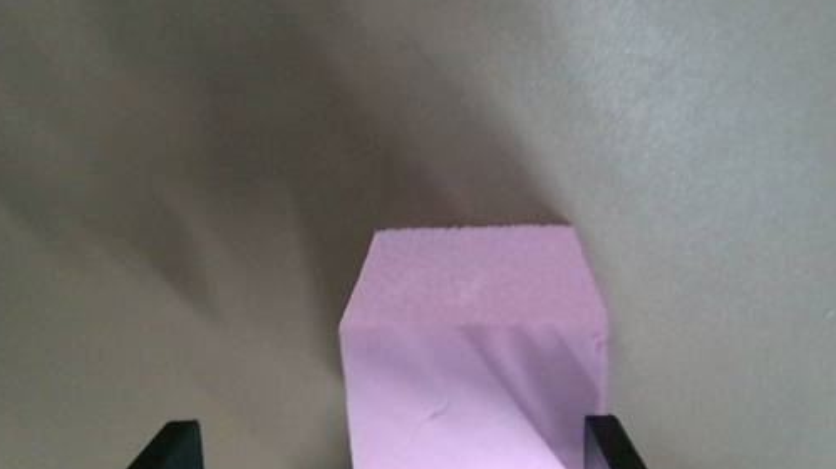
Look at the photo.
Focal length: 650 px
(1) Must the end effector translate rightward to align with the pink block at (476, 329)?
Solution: Yes
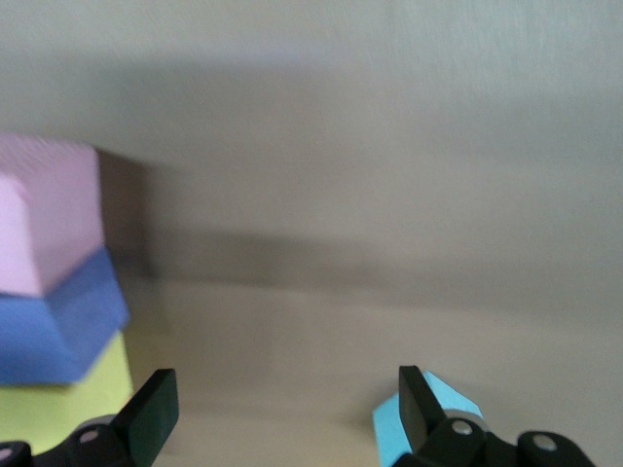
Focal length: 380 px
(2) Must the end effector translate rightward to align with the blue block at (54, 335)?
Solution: No
